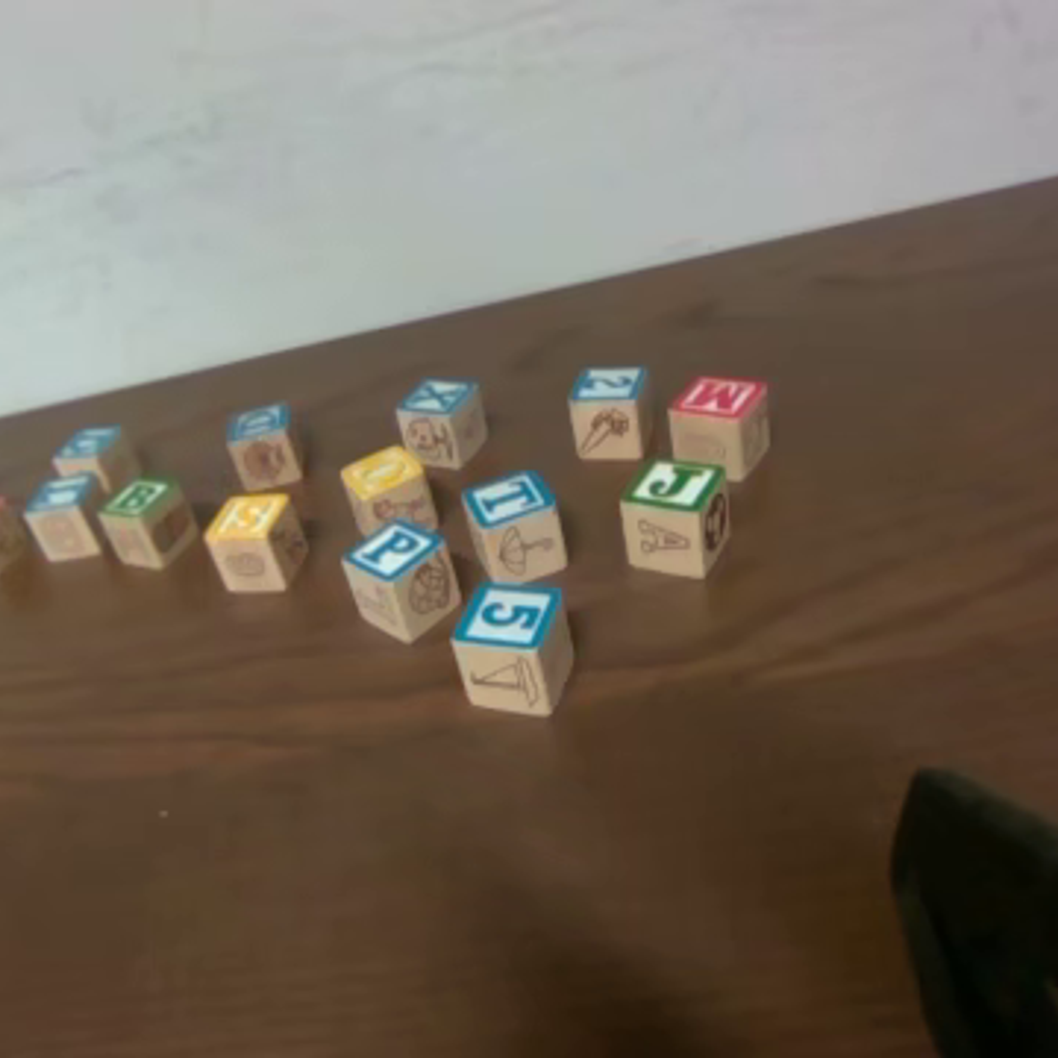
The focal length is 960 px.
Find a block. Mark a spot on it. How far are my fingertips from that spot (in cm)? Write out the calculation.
Where the fingertips would meet: at (391, 874), depth ≈ 9.5 cm
Block: at (509, 633), depth ≈ 30.3 cm
Forward = object depth − fingertip depth = 30.3 − 9.5 = 20.8 cm
Right of the fingertips ≈ 3.7 cm
Down from the fingertips ≈ 0.0 cm
Total distance = √(forward² + right² + down²) = √(20.8² + 3.7² + 0.0²) = 21.1 cm
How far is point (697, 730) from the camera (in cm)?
29.2
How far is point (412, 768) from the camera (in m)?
0.31
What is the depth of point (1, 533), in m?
0.49
